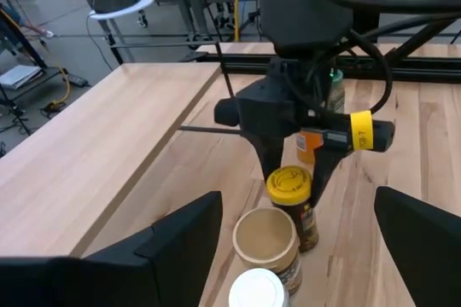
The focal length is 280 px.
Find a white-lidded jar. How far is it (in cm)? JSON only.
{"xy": [257, 289], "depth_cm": 22.0}
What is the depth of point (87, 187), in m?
0.27
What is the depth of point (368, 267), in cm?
32.5
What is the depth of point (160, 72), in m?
0.44
